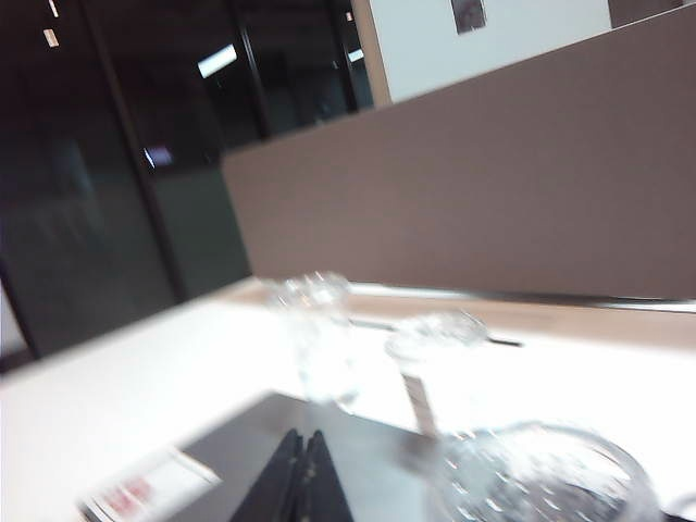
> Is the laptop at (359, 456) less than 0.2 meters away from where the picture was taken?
Nope.
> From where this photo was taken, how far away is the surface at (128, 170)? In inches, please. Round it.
The camera is 117 inches from the surface at (128, 170).
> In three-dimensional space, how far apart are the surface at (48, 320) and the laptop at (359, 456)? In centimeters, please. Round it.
~283 centimeters
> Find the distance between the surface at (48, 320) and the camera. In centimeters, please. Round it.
Roughly 272 centimeters.
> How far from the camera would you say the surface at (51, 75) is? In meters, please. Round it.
2.69 meters or so.
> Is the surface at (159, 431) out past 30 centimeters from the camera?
Yep.
